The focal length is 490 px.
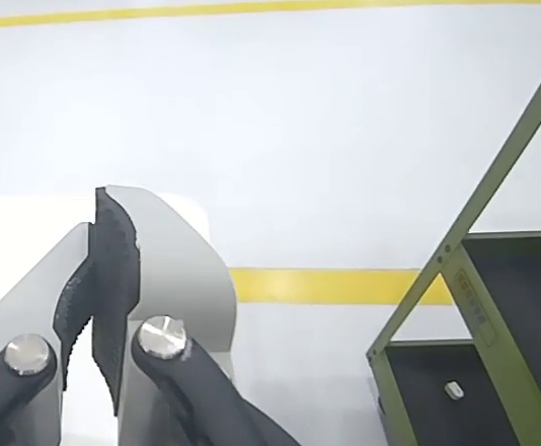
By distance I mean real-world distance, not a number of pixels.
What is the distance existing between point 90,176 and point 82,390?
1.10 meters

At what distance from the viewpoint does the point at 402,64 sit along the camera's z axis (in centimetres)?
196.8

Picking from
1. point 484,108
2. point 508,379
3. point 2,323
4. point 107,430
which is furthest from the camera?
point 484,108

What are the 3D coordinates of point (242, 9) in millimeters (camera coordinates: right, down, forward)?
(-120, -907, 2148)

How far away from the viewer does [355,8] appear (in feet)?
7.26

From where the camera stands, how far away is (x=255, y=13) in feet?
6.99

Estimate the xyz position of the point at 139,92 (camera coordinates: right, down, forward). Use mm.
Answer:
(-461, -463, 1700)

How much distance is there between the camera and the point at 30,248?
0.49 metres

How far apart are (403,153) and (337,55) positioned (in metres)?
0.54

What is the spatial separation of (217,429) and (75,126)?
164.3 centimetres

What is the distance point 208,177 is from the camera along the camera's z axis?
146.9 cm

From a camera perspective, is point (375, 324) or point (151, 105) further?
point (151, 105)

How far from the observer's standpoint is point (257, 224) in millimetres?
1377

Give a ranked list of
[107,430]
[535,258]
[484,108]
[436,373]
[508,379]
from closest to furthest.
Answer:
[107,430] → [508,379] → [535,258] → [436,373] → [484,108]

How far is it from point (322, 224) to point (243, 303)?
0.34 meters

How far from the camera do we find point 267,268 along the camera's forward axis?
1291 millimetres

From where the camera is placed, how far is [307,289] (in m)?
1.27

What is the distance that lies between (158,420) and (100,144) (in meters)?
1.54

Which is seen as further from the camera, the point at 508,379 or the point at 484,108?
the point at 484,108

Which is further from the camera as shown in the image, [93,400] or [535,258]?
[535,258]

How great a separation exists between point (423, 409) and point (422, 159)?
0.85 metres

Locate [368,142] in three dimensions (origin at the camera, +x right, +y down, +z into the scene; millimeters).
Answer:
(281, -242, 1657)

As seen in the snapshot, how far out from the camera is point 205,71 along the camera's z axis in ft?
5.99
